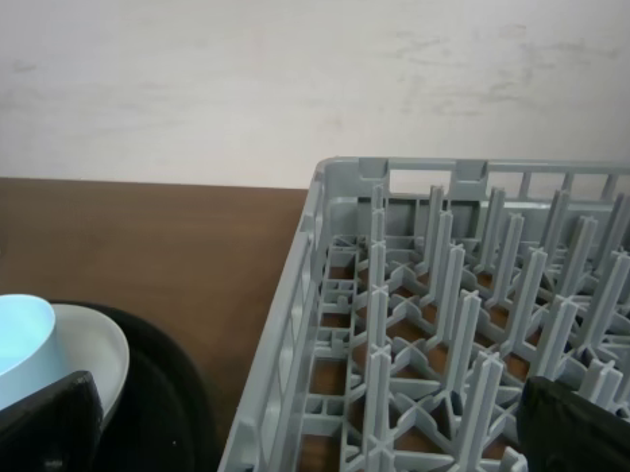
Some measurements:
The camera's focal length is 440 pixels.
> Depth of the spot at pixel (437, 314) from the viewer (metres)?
0.340 metres
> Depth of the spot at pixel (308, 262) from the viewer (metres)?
0.301 metres
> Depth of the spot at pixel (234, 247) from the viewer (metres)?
0.501 metres
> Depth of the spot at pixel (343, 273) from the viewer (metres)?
0.430 metres
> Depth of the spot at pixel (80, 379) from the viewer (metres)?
0.087 metres
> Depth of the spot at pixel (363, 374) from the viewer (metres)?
0.308 metres
